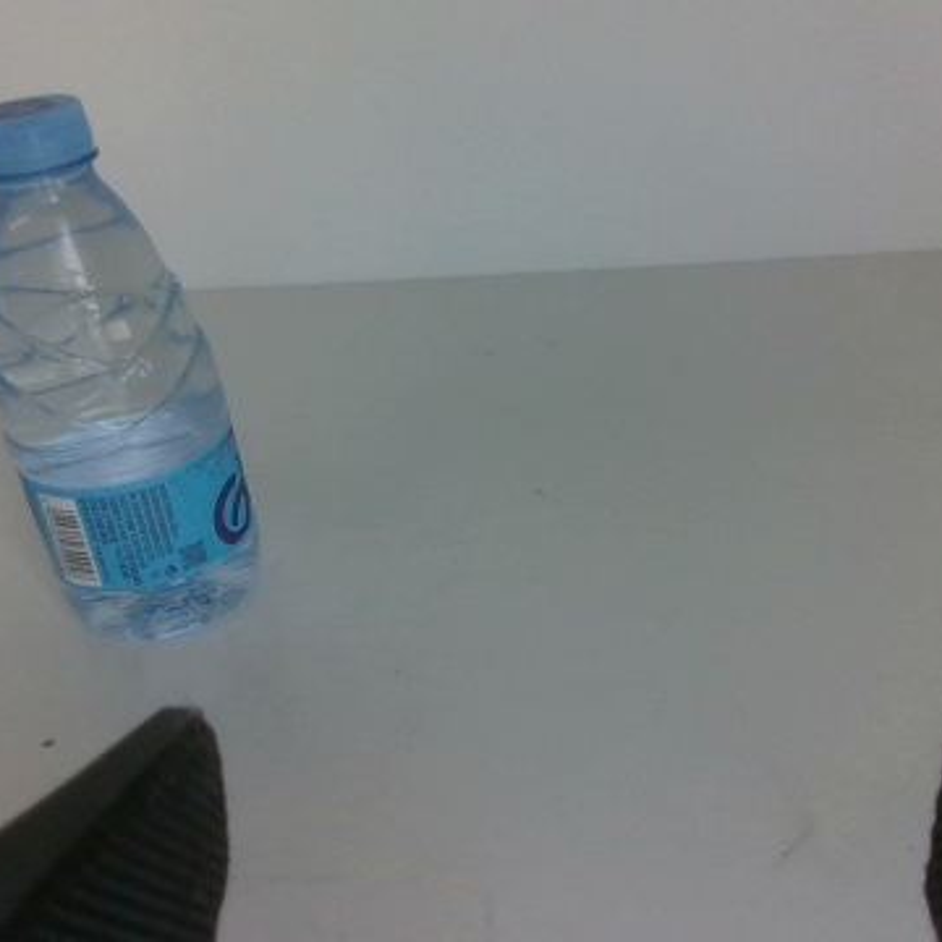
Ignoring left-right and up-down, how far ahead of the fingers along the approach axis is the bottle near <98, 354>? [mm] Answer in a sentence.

Depth-wise, along the approach, the bottle near <98, 354> lies in front of the fingers by 224 mm.

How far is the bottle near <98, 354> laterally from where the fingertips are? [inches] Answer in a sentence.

The left-right offset of the bottle near <98, 354> with respect to the end effector is 5.0 in left.

